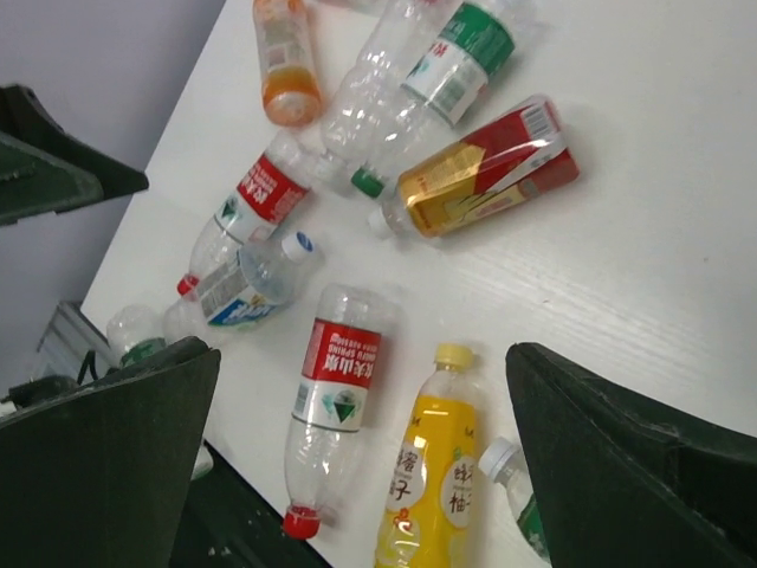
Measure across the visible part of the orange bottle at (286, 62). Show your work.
Actual size ≈ 6.0 cm
Edge pixels: (260, 65), (313, 59)
Size in pixels = √((313 - 260)² + (65 - 59)²) = 53 px
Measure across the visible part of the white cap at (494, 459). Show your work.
Actual size ≈ 2.8 cm
Edge pixels: (484, 472), (509, 442)
Size in pixels = √((509 - 484)² + (472 - 442)²) = 39 px
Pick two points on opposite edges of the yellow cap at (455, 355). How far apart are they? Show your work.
Actual size ≈ 3.1 cm
Edge pixels: (436, 349), (472, 361)
Size in pixels = √((472 - 436)² + (361 - 349)²) = 38 px
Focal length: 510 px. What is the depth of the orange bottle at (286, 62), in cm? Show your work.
Distance from the camera = focal length × actual size / size in pixels = 510 × 6.0 / 53 = 57.7 cm
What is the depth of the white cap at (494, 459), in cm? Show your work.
Distance from the camera = focal length × actual size / size in pixels = 510 × 2.8 / 39 = 36.6 cm
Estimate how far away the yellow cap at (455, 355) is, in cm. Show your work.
Distance from the camera = focal length × actual size / size in pixels = 510 × 3.1 / 38 = 41.6 cm
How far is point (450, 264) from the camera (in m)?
0.473
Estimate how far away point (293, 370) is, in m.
0.539
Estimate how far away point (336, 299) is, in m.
0.458
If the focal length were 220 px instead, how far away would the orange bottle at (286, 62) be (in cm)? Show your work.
Distance from the camera = focal length × actual size / size in pixels = 220 × 6.0 / 53 = 24.9 cm
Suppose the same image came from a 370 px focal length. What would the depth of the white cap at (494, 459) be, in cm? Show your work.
Distance from the camera = focal length × actual size / size in pixels = 370 × 2.8 / 39 = 26.6 cm
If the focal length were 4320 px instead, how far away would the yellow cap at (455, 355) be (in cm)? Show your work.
Distance from the camera = focal length × actual size / size in pixels = 4320 × 3.1 / 38 = 352.4 cm
